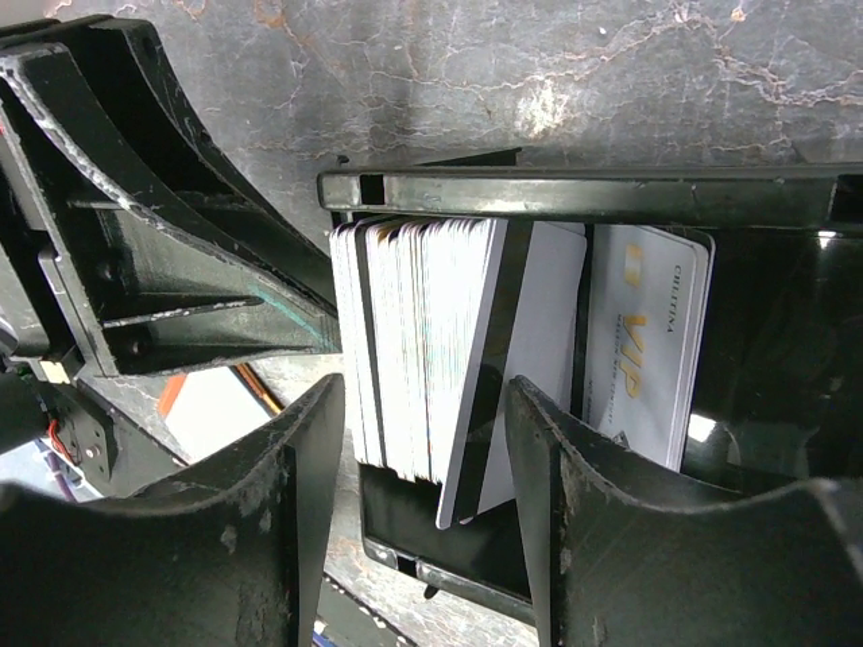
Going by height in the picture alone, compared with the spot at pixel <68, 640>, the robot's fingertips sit higher.
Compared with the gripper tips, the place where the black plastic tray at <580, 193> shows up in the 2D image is higher.
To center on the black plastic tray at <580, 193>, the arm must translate right.
